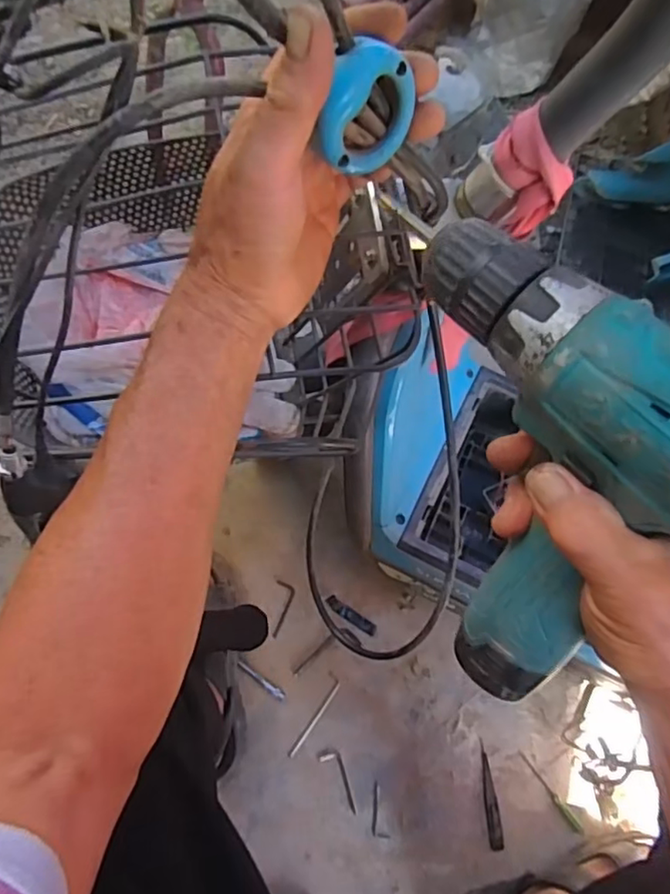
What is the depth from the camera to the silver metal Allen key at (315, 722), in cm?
78.7
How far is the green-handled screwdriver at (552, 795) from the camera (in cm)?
76.6
